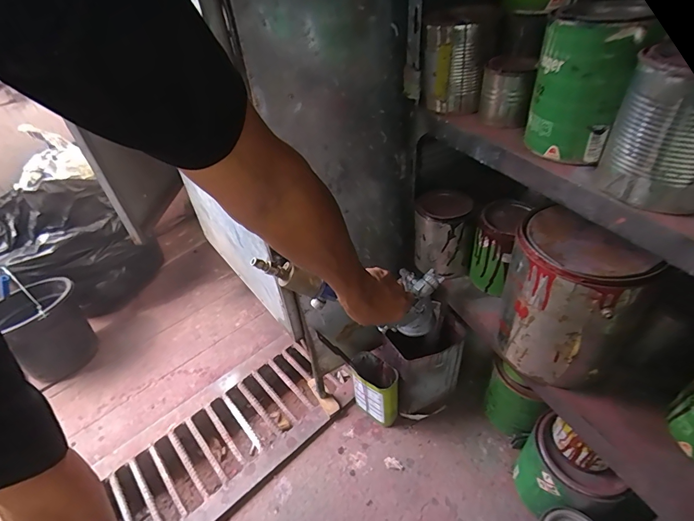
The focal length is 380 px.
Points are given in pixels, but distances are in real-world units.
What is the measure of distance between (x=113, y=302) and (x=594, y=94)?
59.83 inches

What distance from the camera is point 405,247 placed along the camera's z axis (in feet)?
2.569

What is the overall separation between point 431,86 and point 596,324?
378 mm

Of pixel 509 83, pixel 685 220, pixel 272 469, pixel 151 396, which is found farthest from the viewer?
pixel 151 396

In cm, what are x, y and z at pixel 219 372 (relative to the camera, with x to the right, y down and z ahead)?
(-38.0, 33.2, 112.2)

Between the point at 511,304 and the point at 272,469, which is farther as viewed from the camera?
the point at 272,469

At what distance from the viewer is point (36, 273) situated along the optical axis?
1246 mm

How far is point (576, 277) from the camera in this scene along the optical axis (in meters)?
0.411

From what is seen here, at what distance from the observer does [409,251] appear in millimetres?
784

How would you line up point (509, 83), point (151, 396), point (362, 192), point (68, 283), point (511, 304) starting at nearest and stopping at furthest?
point (509, 83) → point (511, 304) → point (362, 192) → point (151, 396) → point (68, 283)

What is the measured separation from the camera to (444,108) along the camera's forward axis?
0.541 metres

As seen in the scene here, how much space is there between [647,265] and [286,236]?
396mm

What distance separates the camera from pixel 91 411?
106.9cm

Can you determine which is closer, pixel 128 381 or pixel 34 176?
pixel 128 381

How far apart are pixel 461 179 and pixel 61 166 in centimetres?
129.3

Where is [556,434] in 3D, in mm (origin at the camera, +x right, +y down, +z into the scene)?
(381, 317, 689)

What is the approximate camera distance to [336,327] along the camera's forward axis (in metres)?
0.850

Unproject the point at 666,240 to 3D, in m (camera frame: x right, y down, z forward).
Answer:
(0.276, -0.017, 0.327)

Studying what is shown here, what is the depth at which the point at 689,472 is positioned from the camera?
446mm

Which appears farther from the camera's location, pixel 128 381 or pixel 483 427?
pixel 128 381

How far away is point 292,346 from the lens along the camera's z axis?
115.4 centimetres

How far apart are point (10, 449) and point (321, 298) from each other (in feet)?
1.295

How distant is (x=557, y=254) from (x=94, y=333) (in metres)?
1.437
